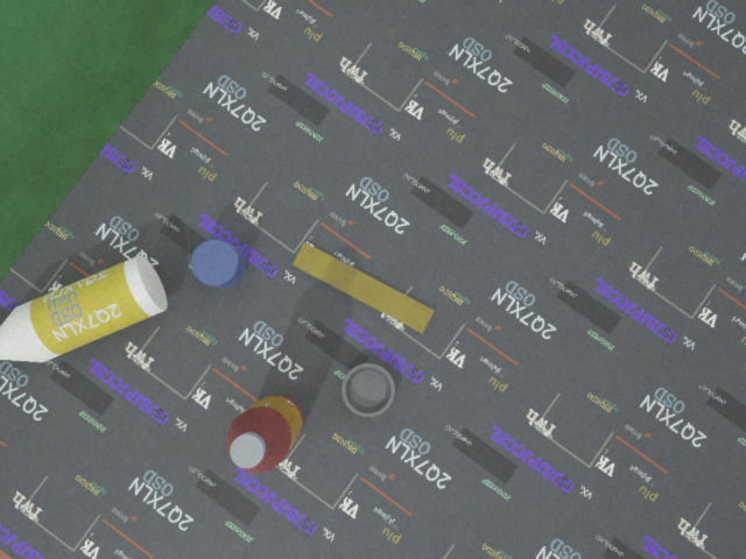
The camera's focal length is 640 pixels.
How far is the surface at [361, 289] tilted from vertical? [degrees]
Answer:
About 90°
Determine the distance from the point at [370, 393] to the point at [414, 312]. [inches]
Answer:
About 4 inches
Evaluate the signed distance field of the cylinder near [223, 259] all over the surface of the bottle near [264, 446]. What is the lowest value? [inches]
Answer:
About 5 inches
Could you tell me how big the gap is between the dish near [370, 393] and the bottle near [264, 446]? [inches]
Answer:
About 2 inches
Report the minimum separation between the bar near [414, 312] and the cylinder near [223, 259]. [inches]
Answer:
About 2 inches
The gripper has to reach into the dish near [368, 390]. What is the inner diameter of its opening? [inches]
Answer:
About 2 inches
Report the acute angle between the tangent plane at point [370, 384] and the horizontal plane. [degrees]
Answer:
About 0°
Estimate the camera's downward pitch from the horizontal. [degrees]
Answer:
About 86°
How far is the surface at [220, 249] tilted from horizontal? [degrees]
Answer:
About 1°
